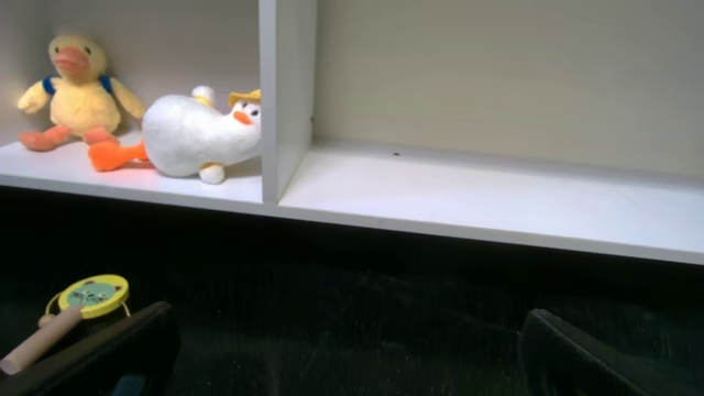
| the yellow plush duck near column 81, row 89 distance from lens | 15.0in |
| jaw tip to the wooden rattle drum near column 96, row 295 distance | 11.7in |
